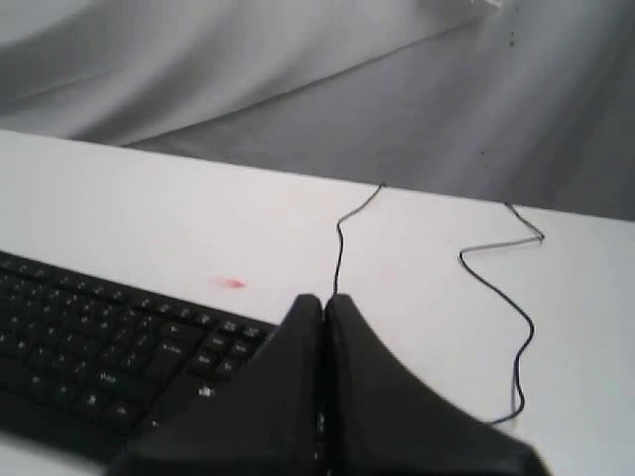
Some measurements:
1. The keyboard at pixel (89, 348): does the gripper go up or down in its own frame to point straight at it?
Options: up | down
down
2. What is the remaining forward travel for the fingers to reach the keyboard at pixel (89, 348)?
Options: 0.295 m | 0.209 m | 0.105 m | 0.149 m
0.209 m
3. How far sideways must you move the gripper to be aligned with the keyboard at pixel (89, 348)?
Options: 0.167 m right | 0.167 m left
0.167 m left
